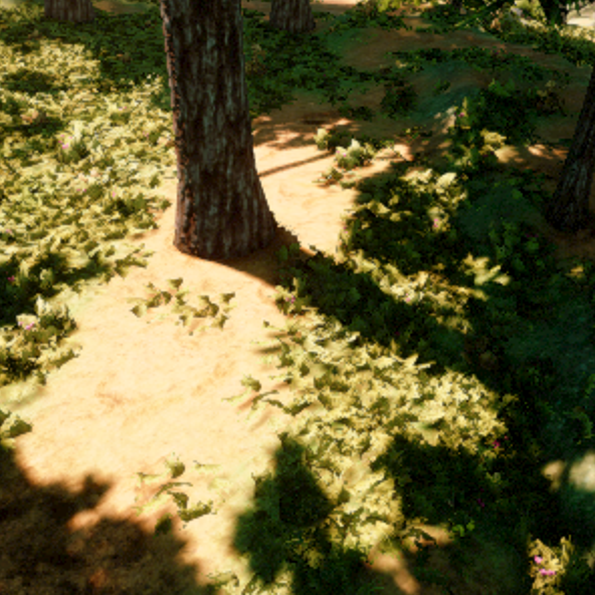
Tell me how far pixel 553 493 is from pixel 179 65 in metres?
6.22

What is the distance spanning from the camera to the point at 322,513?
564cm

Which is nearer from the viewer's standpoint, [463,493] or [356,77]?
[463,493]

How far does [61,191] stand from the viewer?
11.0 metres

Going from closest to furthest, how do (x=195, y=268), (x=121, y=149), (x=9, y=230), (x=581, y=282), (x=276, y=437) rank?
(x=276, y=437) → (x=581, y=282) → (x=195, y=268) → (x=9, y=230) → (x=121, y=149)

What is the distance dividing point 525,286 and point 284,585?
4.65 metres

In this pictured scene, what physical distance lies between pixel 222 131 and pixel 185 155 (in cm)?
61

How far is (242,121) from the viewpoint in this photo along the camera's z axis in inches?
327

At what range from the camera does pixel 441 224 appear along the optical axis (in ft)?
29.7

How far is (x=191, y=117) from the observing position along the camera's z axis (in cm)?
812

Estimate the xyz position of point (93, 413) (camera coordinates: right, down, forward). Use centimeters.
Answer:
(-198, 113, 703)

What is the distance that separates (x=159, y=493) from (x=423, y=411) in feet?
8.46

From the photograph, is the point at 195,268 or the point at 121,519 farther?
the point at 195,268

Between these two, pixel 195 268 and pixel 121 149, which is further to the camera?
pixel 121 149

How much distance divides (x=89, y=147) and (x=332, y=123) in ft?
15.2

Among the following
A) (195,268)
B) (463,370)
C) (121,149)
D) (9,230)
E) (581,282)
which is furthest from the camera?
(121,149)

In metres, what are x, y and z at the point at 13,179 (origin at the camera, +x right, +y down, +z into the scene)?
(-4.56, -2.00, 11.37)

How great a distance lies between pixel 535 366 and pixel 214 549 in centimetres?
360

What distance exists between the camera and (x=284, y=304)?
7.94m

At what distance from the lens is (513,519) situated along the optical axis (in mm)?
5571

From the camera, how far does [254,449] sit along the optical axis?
6.31m

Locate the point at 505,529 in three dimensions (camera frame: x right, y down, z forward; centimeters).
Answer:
(182, 198, 550)

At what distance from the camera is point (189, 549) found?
5.54m
